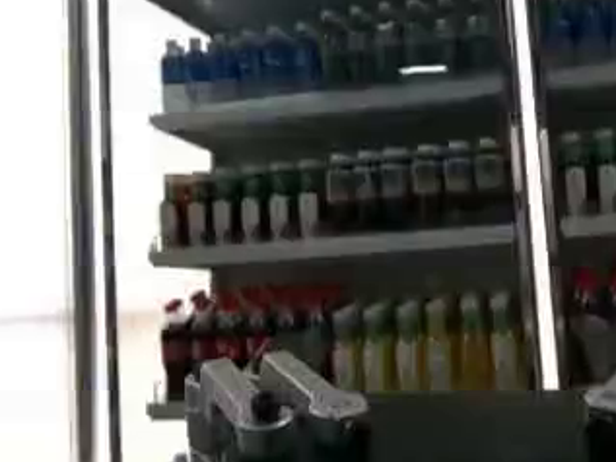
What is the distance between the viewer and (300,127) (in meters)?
1.684

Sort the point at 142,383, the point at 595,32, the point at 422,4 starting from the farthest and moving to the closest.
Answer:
the point at 142,383 > the point at 422,4 > the point at 595,32

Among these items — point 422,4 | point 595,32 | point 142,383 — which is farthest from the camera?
point 142,383

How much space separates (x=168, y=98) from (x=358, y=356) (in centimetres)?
83.7

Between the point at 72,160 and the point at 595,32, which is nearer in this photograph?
the point at 595,32

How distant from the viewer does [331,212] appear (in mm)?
1553

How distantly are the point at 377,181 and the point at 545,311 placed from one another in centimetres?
50.6

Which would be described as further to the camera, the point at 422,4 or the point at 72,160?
the point at 72,160

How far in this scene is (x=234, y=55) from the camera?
1.673 meters

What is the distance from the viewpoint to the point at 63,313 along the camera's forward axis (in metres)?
2.530

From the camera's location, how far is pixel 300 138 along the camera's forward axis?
70.99 inches

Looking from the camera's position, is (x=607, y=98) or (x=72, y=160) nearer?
(x=607, y=98)

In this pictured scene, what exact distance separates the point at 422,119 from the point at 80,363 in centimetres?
152.7

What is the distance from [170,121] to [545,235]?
1.000m

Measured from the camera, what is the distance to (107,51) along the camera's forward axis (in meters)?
1.635

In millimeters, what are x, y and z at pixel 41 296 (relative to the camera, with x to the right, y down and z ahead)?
(-934, 229, 2564)

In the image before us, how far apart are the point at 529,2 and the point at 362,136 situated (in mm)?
637

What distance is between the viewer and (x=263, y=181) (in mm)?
1623

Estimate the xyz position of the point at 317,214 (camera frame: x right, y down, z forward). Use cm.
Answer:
(2.9, -4.0, 155.0)

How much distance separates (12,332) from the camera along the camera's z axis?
8.545 ft

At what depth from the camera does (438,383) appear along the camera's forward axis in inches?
54.81

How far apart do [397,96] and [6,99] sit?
1757 mm

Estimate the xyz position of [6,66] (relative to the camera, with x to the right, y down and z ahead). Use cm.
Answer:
(-110.3, -61.9, 264.6)
